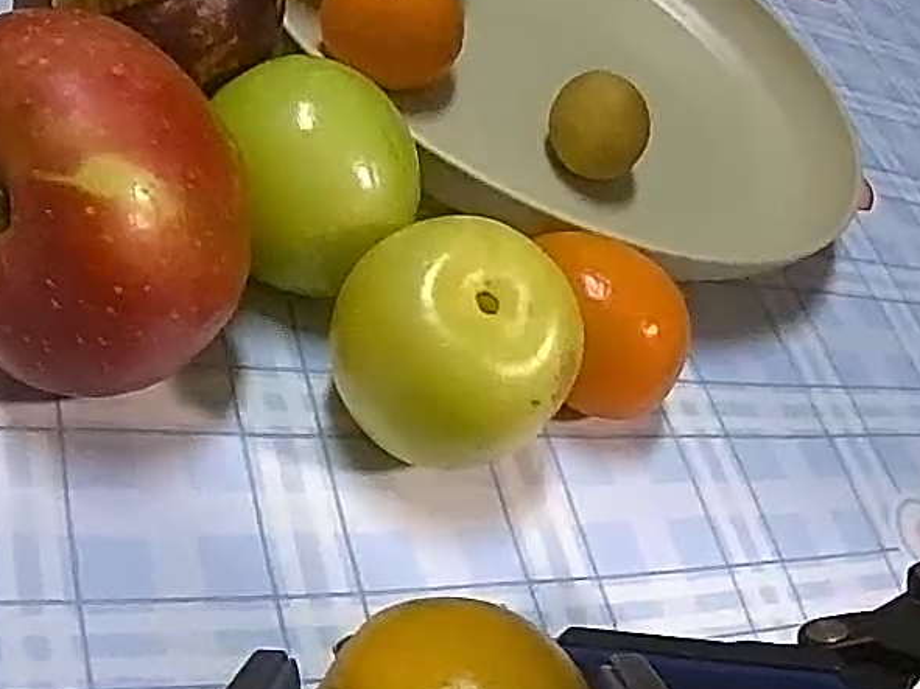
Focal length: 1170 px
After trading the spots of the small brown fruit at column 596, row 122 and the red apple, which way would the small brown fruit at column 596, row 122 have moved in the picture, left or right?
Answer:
left
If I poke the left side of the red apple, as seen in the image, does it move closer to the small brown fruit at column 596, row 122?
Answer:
yes
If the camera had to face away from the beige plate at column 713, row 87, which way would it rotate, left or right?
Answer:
left
